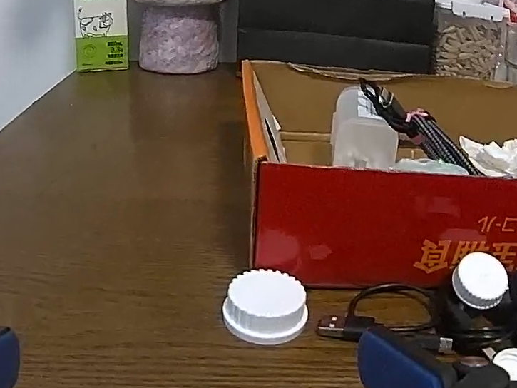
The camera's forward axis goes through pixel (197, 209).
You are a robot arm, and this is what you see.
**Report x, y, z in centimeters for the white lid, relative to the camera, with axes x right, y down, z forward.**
(3.5, 5.1, 24.2)

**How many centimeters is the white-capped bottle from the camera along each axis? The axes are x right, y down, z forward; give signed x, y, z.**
(14.6, 4.4, 23.7)

